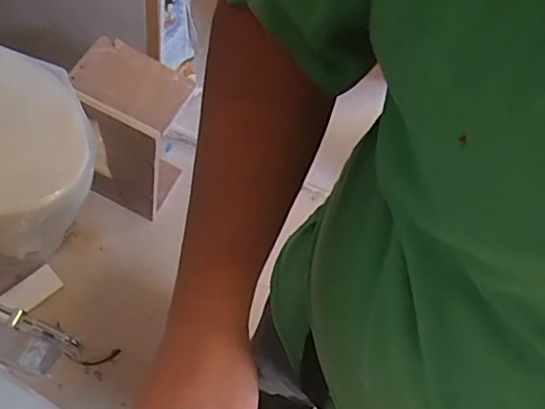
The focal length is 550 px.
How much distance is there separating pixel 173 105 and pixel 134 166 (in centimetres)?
16.7

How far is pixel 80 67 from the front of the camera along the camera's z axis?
1105mm

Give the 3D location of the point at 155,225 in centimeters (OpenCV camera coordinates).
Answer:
(-30.4, 5.4, 139.9)

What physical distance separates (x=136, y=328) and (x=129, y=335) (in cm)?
2.4

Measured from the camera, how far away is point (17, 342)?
1.760 ft

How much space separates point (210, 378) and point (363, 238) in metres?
0.117

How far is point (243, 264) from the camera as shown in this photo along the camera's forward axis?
0.335 meters

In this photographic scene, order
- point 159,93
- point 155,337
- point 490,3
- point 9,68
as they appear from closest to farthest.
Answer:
point 490,3 → point 9,68 → point 159,93 → point 155,337

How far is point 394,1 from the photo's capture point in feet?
0.764

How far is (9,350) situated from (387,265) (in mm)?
413

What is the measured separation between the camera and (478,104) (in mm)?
205

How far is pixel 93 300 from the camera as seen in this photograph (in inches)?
50.42

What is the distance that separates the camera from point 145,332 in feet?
4.231

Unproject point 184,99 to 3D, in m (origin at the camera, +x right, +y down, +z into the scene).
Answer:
(-0.182, -0.212, 1.127)

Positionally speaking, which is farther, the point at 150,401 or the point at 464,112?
the point at 150,401

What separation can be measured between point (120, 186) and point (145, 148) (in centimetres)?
19.7

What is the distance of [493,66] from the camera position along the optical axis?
0.646ft

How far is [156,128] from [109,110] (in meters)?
0.098

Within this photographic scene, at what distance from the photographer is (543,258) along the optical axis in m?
0.205

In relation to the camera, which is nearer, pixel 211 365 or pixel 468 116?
pixel 468 116

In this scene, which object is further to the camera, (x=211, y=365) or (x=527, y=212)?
(x=211, y=365)

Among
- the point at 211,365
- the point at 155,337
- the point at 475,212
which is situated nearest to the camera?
the point at 475,212

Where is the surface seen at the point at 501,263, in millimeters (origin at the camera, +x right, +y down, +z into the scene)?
(84, 23, 220)
